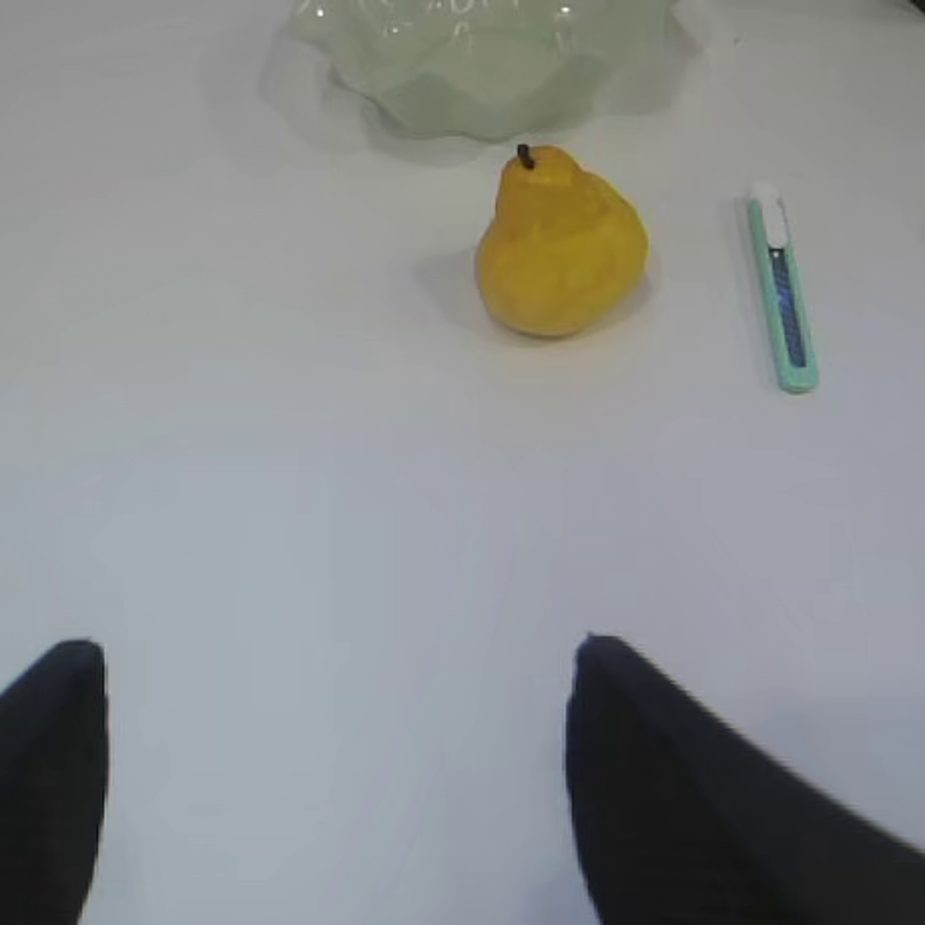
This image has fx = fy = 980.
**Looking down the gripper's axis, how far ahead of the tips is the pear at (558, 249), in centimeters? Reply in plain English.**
The approach-axis offset between the TCP and the pear at (558, 249) is 31.6cm.

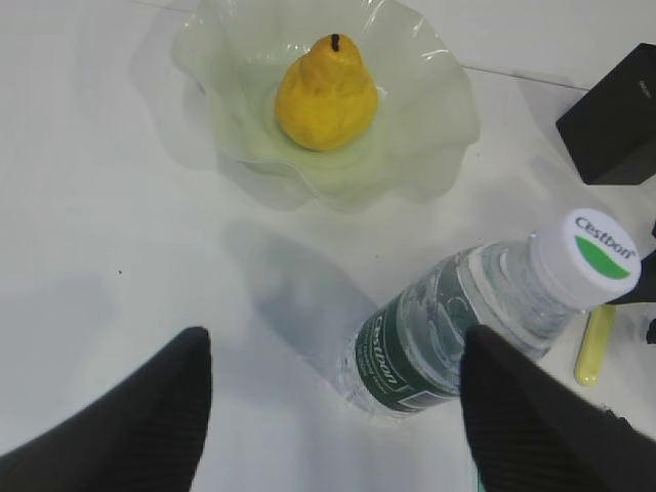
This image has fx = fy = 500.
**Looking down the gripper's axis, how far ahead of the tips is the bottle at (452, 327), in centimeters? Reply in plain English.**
The approach-axis offset between the TCP and the bottle at (452, 327) is 7.9cm.

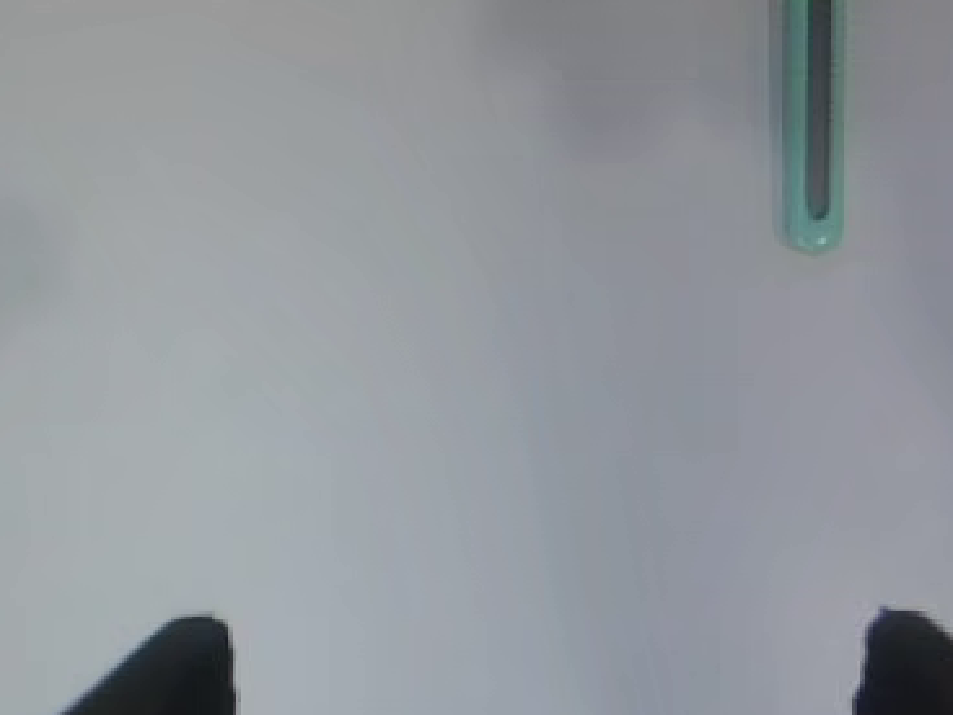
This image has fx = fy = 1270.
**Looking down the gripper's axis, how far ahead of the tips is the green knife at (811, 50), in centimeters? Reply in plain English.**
The approach-axis offset between the TCP and the green knife at (811, 50) is 25.2cm.

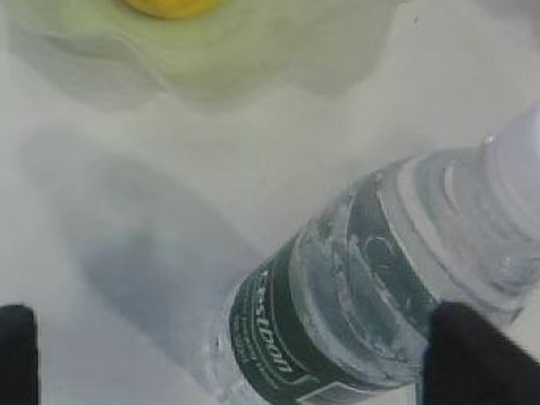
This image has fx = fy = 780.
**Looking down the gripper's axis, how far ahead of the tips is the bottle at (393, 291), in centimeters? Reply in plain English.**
The approach-axis offset between the TCP and the bottle at (393, 291) is 7.8cm.

